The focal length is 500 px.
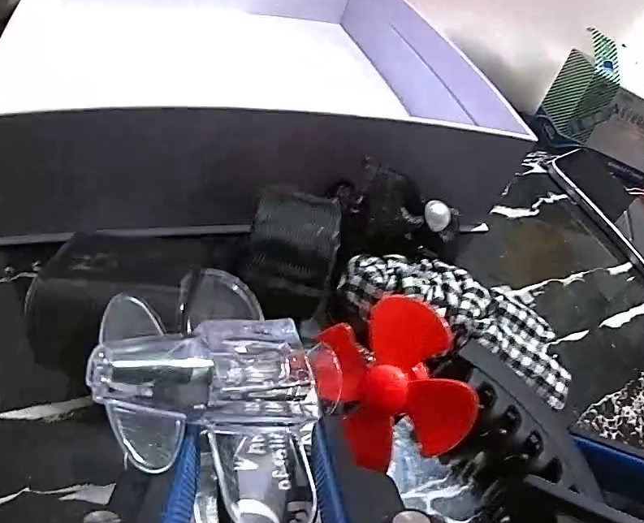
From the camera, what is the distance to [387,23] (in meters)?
0.309

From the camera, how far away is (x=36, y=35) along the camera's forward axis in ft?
0.694

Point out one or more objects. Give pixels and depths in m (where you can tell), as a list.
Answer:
- open lilac box (221, 19): 0.319 m
- red propeller (395, 381): 0.139 m
- clear plastic toy plane (205, 377)

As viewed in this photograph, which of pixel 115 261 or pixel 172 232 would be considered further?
pixel 172 232

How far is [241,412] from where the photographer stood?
0.355 ft

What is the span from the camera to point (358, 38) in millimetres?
342

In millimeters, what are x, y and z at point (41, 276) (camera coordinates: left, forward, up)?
(70, 112, -3)

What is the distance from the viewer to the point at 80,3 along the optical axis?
28.6 centimetres

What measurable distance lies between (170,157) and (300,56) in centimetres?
18.3

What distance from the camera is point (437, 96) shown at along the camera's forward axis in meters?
0.269

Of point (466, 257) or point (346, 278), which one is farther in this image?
point (466, 257)

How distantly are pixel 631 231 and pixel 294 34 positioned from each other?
10.59 inches

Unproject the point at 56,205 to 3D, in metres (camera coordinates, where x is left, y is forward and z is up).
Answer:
(0.093, 0.158, 0.022)

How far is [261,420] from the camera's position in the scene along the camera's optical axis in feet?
0.358

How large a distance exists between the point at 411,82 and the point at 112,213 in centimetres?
20.1

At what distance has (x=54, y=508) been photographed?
111 millimetres

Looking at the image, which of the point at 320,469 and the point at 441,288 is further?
the point at 441,288

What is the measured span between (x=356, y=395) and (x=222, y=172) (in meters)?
0.089
